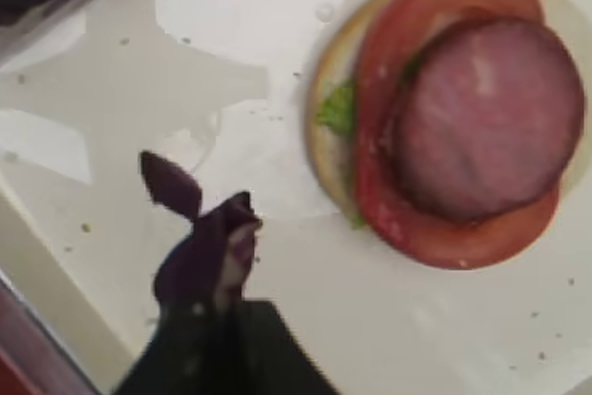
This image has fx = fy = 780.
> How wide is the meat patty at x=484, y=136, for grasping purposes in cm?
5.3 centimetres
